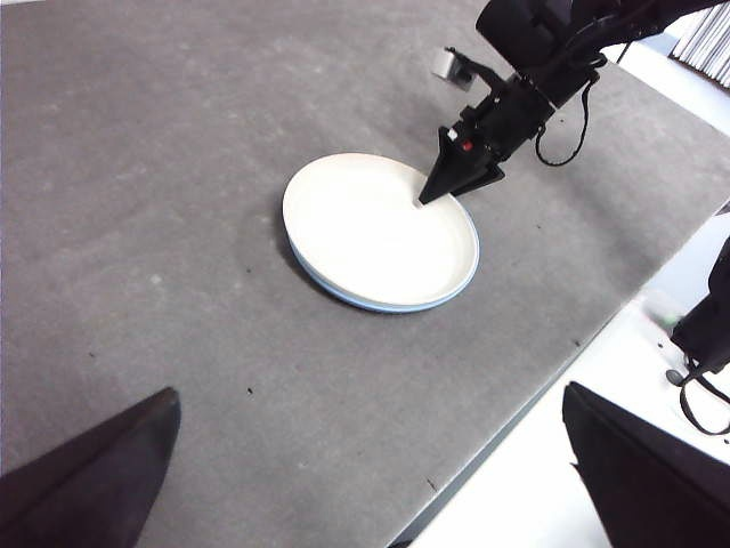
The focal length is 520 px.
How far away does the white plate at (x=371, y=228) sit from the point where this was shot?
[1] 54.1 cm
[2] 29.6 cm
1
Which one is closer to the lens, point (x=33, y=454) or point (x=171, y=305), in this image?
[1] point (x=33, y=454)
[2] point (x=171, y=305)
1
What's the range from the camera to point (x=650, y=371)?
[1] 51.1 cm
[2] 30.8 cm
1
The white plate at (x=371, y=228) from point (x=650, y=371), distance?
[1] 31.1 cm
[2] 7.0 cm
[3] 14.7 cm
1
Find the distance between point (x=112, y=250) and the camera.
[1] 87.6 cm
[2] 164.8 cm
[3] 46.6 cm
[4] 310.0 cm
3
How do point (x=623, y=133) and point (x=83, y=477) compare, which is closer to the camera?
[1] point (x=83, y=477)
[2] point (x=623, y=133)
1
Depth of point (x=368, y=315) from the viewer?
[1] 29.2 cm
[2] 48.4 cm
2
